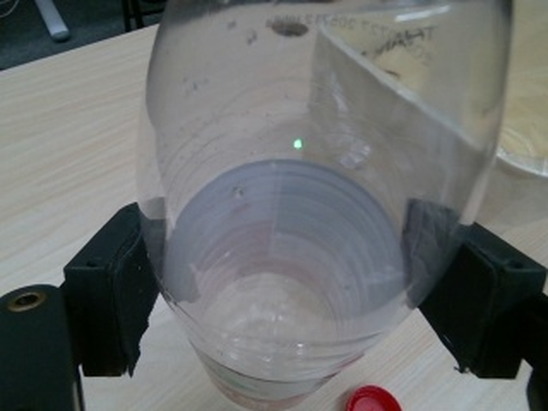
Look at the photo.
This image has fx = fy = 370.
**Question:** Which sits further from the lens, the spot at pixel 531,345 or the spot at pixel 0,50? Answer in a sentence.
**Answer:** Of the spot at pixel 0,50 and the spot at pixel 531,345, the one farther from the camera is the spot at pixel 0,50.

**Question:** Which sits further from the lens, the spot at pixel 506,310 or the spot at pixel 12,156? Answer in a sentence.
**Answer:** Of the spot at pixel 12,156 and the spot at pixel 506,310, the one farther from the camera is the spot at pixel 12,156.

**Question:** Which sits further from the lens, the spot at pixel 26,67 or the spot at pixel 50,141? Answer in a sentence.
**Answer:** Of the spot at pixel 50,141 and the spot at pixel 26,67, the one farther from the camera is the spot at pixel 26,67.

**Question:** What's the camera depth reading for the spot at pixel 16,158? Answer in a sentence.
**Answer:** Along the camera's viewing axis, the spot at pixel 16,158 is 31.6 centimeters out.

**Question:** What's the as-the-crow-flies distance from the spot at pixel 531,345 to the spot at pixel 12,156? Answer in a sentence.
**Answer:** Going straight from the spot at pixel 531,345 to the spot at pixel 12,156 covers 38.1 centimeters.

